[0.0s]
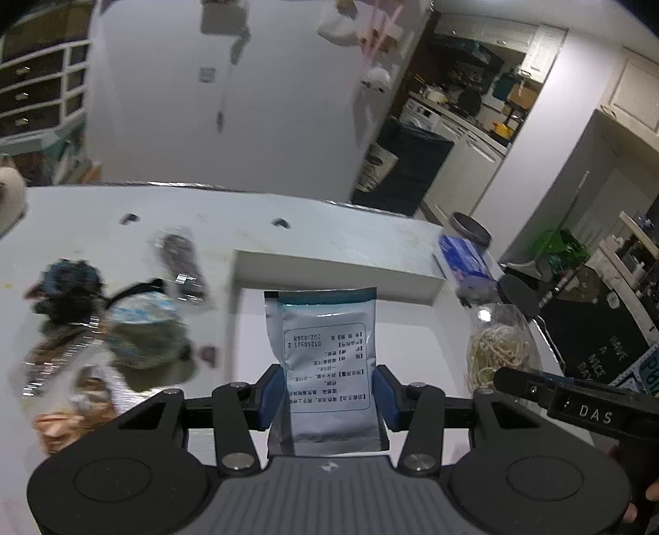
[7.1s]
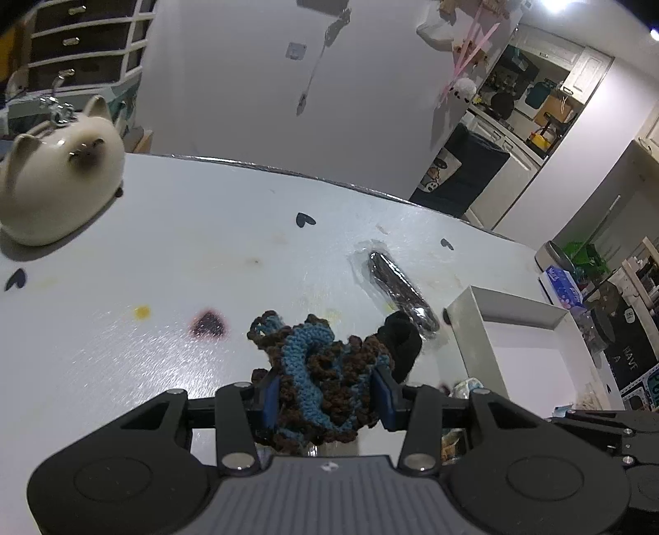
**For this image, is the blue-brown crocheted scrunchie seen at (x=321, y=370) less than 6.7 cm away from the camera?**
no

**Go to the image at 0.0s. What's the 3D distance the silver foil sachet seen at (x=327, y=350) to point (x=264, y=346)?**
20.9 cm

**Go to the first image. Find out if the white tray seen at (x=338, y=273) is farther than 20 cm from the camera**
yes

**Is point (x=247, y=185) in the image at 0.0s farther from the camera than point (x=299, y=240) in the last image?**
yes

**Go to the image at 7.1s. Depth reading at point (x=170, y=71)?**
66.5 cm

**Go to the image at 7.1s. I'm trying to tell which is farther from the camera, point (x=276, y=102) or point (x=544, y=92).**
point (x=544, y=92)

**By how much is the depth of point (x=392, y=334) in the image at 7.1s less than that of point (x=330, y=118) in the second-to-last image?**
72.5 cm

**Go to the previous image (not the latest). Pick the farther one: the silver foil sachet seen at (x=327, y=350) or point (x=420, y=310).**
point (x=420, y=310)

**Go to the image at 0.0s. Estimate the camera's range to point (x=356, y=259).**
50.8 cm

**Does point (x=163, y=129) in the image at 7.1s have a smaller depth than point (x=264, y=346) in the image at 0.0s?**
no

